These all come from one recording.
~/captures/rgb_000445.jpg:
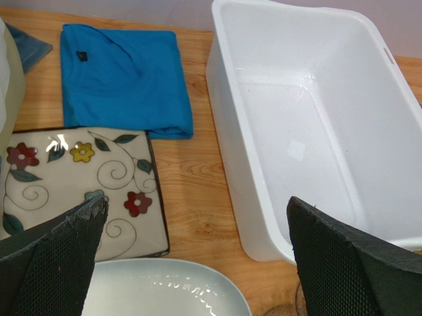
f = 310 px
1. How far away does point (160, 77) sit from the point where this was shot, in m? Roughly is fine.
From the lens, point (160, 77) is about 0.56 meters away.
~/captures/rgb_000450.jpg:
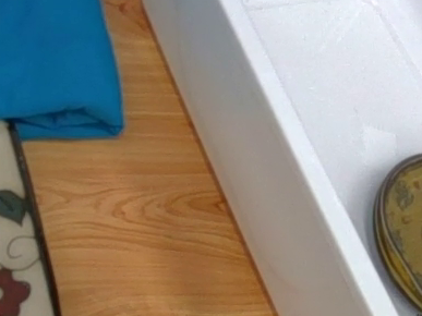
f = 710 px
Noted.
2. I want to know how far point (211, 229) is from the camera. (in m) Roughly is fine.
The range from the camera to point (211, 229) is 0.50 meters.
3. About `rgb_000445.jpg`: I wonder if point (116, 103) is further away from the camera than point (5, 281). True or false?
true
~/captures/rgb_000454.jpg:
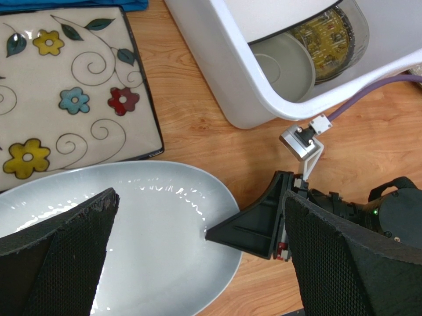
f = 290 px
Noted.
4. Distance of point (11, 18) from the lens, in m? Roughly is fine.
Measured from the camera, point (11, 18) is 0.33 meters away.
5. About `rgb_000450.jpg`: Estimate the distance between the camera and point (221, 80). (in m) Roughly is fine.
The estimated depth of point (221, 80) from the camera is 0.45 meters.
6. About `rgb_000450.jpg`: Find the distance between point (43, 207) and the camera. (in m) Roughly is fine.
The image puts point (43, 207) at a depth of 0.47 meters.
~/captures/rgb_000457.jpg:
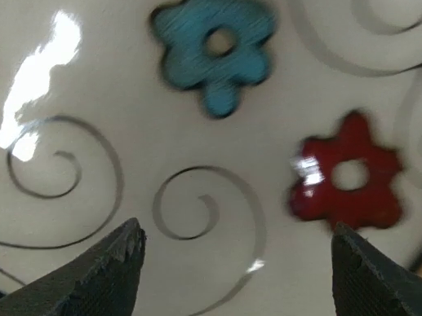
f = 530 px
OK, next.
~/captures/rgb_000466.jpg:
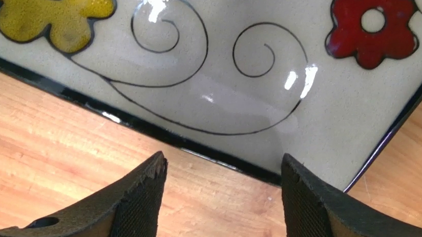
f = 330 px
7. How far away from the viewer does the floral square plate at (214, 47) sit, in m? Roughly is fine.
The estimated depth of the floral square plate at (214, 47) from the camera is 0.14 meters.
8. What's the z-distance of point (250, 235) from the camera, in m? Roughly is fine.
Point (250, 235) sits 0.19 meters from the camera.
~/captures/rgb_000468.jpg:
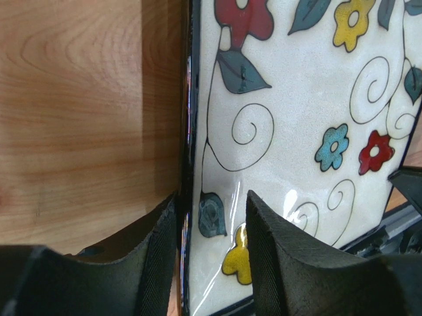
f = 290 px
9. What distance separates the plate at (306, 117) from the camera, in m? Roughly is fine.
The plate at (306, 117) appears at a camera distance of 0.17 meters.
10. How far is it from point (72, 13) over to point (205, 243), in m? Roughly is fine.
Measured point to point, point (72, 13) and point (205, 243) are 0.12 meters apart.
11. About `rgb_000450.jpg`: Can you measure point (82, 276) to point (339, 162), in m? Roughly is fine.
The real-world distance between point (82, 276) and point (339, 162) is approximately 0.23 meters.
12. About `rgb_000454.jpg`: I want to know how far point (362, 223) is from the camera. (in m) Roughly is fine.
Relative to the camera, point (362, 223) sits at a depth of 0.28 meters.
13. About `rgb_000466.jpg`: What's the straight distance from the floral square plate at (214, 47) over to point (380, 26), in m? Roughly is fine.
A string stretched from the floral square plate at (214, 47) to point (380, 26) would measure 0.07 meters.
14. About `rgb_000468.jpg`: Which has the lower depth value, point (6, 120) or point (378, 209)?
Of point (6, 120) and point (378, 209), nearest the camera position is point (6, 120).
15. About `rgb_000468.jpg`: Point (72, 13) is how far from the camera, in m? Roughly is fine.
Seen from the camera, point (72, 13) lies at a depth of 0.10 meters.
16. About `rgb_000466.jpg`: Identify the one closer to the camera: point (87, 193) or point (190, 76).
Between point (87, 193) and point (190, 76), the one that comes first in depth is point (190, 76).
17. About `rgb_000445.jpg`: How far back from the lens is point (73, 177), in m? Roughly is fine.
The depth of point (73, 177) is 0.44 meters.
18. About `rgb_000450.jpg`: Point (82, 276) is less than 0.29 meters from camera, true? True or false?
false
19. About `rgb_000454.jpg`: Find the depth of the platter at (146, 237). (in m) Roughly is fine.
The distance from the camera to the platter at (146, 237) is 0.35 meters.
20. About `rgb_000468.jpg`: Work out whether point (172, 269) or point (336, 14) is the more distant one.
Between point (172, 269) and point (336, 14), the one lying at greater depth is point (336, 14).
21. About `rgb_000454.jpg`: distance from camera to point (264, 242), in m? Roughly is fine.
The range from the camera to point (264, 242) is 0.32 meters.
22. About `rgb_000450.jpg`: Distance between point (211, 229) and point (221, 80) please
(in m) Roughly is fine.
The estimated distance from point (221, 80) to point (211, 229) is 0.11 meters.
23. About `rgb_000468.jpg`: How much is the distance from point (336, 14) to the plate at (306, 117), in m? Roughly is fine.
distance from point (336, 14) to the plate at (306, 117) is roughly 0.06 meters
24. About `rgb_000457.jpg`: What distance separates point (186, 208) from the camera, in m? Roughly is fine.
Looking through the camera, point (186, 208) is about 0.16 meters away.
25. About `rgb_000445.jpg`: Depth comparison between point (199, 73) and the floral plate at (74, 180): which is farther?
Between point (199, 73) and the floral plate at (74, 180), the one lying at greater depth is point (199, 73).
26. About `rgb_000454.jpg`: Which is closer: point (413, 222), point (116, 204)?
Between point (413, 222) and point (116, 204), the lens is nearest to point (116, 204).
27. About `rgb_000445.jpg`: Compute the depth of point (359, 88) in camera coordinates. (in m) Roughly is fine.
Along the camera's viewing axis, point (359, 88) is 0.58 meters out.
